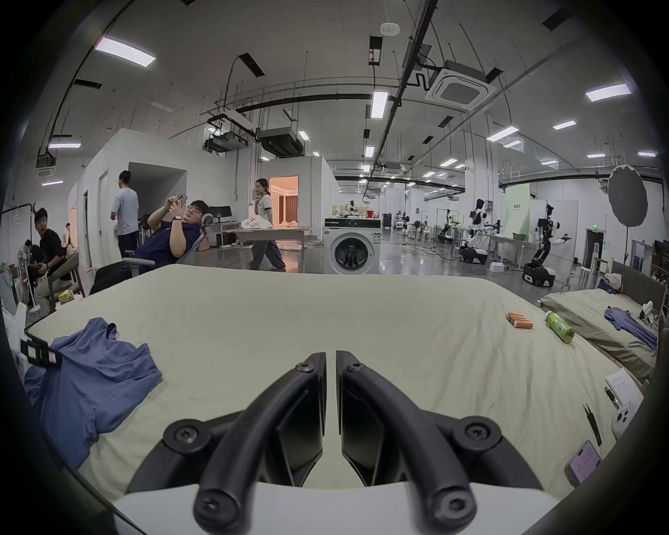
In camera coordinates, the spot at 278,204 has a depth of 7.37 m.
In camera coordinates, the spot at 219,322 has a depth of 0.48 m.
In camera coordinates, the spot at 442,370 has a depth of 0.32 m.
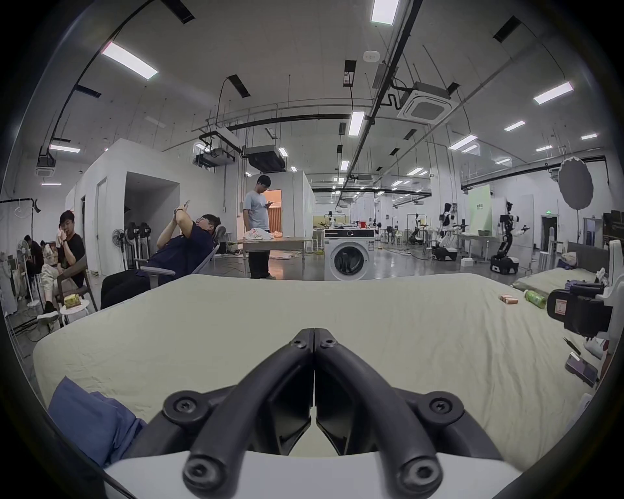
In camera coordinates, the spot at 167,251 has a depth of 1.13 m.
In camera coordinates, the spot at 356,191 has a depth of 7.78 m.
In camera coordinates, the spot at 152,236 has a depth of 4.60 m.
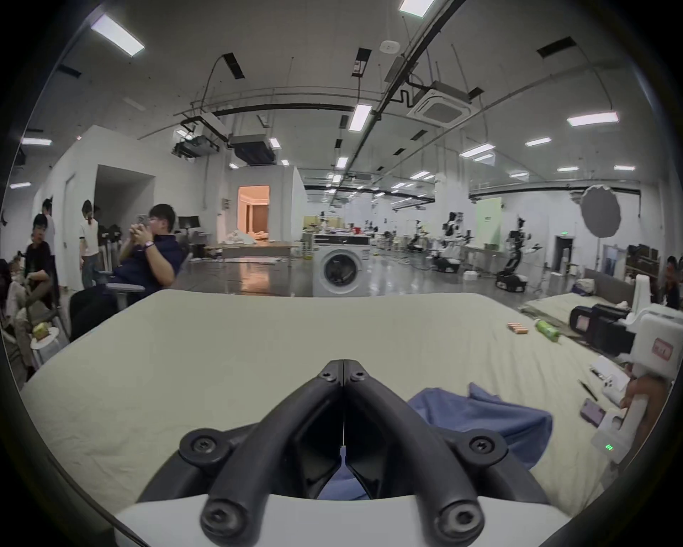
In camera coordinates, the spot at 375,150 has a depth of 7.91 m.
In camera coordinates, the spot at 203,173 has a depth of 5.05 m.
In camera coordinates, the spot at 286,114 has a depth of 5.71 m.
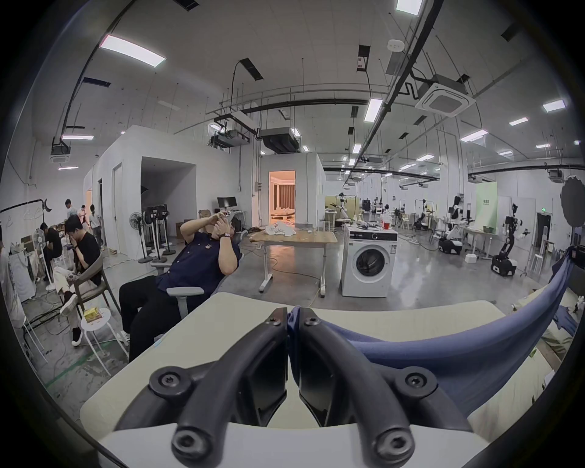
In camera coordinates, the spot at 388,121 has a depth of 6.11 m.
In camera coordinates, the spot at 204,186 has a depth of 5.03 m.
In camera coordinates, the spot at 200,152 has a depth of 4.63 m.
